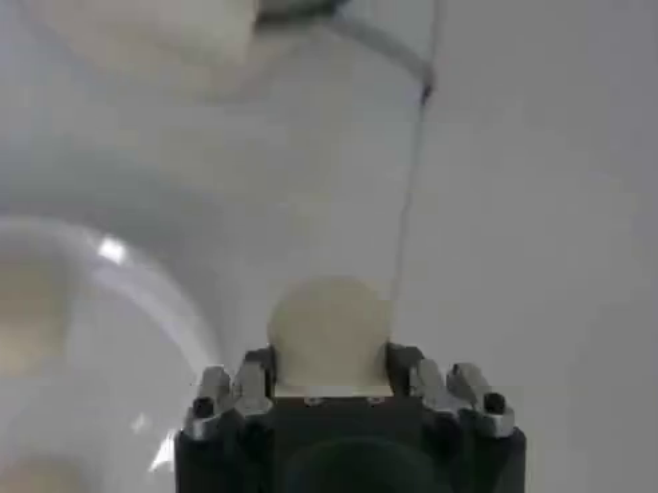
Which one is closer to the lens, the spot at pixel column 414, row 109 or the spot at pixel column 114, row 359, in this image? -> The spot at pixel column 114, row 359
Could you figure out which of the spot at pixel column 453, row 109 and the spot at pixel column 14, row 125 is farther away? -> The spot at pixel column 453, row 109
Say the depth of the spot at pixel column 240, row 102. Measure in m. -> About 0.420 meters
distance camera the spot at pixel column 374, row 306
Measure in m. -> About 0.192 meters
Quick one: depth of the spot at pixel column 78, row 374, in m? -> About 0.337 meters
